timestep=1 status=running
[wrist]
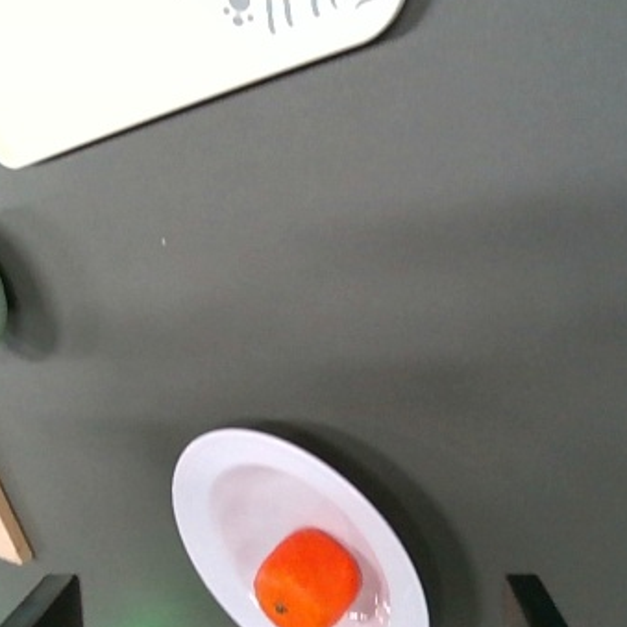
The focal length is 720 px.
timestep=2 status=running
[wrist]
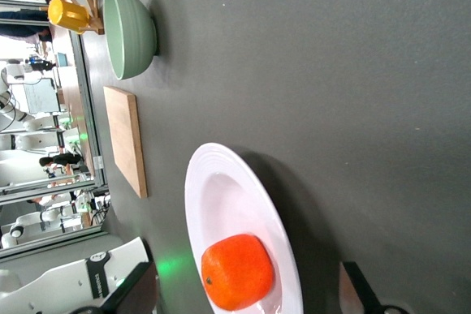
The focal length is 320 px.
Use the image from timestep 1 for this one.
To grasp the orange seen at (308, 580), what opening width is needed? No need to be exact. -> Something like 3 inches.
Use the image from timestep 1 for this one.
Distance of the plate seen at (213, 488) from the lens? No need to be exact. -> About 21 inches.
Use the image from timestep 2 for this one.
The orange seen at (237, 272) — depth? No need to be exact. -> Roughly 11 inches.
